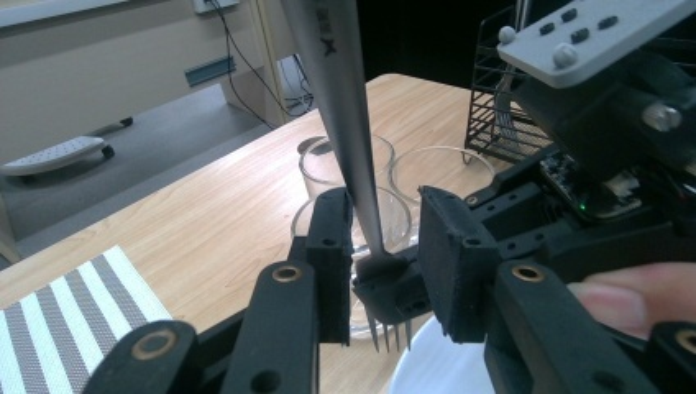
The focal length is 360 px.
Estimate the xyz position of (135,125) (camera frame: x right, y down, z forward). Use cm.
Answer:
(-117.8, -39.2, 194.7)

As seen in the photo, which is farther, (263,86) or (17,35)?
(263,86)

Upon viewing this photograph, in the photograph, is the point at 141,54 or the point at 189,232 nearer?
the point at 189,232

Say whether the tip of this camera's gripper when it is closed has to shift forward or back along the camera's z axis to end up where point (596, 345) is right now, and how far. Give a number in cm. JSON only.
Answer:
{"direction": "back", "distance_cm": 6.2}

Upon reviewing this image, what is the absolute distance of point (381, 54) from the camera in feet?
4.98

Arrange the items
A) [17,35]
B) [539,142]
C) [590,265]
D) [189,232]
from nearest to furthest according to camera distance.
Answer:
[590,265] → [189,232] → [539,142] → [17,35]

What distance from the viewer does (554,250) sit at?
11.7 centimetres

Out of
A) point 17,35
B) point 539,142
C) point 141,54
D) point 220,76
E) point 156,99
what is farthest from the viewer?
point 220,76

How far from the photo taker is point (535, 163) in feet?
0.52

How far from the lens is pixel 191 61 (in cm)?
135.9

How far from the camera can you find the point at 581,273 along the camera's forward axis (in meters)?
0.12

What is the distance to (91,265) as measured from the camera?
1.079ft

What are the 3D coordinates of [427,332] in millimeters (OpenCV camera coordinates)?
(49, 84, 220)

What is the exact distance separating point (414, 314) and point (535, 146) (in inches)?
11.10

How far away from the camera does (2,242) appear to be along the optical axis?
118.6 cm

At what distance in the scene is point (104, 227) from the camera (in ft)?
1.22

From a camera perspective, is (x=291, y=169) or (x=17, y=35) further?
(x=17, y=35)

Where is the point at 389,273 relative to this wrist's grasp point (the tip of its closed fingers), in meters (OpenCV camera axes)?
(0.008, 0.026, 0.040)

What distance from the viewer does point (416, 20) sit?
1369mm

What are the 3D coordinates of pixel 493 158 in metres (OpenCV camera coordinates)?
(0.159, -0.042, 0.391)

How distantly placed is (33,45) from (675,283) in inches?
57.36

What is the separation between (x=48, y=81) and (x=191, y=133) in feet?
2.41

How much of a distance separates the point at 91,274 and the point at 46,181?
171.7 cm

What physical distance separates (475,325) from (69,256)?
0.40 metres

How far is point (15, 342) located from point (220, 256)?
15.9cm

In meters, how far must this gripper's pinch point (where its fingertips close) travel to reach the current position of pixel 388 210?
0.13

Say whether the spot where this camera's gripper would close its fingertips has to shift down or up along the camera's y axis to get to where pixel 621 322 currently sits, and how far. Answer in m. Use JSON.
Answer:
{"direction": "down", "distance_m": 0.029}
